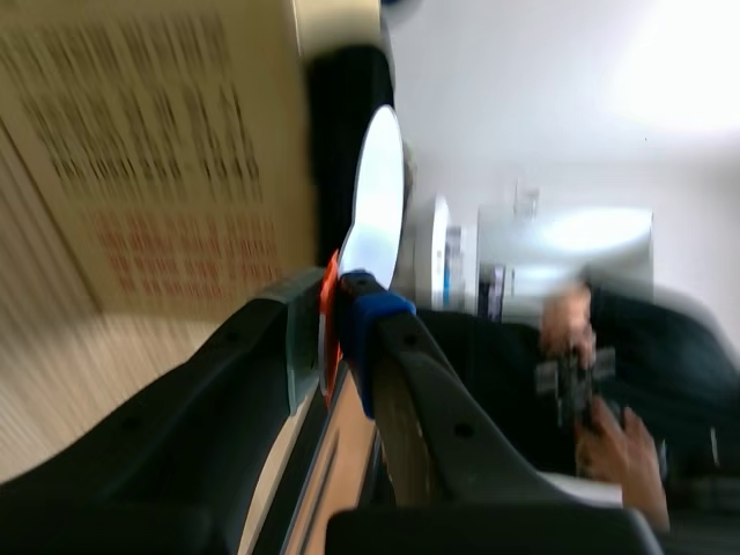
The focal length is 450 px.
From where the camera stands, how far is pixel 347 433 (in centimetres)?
56.9

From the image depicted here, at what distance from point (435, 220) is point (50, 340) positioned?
2069 millimetres

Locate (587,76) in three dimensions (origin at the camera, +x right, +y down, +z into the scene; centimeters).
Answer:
(75.2, -70.7, 159.4)

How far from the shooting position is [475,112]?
1.922 meters

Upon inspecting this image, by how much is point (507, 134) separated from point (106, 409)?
2.131 metres

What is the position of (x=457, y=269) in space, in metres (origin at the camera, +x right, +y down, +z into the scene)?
(0.445, -0.028, 2.512)

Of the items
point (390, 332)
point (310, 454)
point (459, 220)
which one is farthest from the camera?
point (459, 220)

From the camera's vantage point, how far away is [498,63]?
158.6 cm

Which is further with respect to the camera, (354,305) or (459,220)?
(459,220)

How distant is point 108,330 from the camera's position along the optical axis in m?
0.187

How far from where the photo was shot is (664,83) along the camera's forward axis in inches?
62.12

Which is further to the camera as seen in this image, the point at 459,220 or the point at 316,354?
the point at 459,220

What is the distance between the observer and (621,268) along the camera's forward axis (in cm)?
255.2

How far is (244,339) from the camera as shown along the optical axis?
8.7cm

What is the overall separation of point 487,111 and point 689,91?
72.5 cm

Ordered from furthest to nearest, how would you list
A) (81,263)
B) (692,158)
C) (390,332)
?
1. (692,158)
2. (81,263)
3. (390,332)

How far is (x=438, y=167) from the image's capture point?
252.1cm

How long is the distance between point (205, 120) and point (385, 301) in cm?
6.9

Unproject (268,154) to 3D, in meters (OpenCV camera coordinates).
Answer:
(-0.029, -0.032, 0.121)

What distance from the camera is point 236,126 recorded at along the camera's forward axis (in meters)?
0.119

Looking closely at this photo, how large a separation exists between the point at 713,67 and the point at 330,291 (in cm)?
188.5

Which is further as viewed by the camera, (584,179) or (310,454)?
(584,179)

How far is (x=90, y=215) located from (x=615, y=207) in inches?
99.29
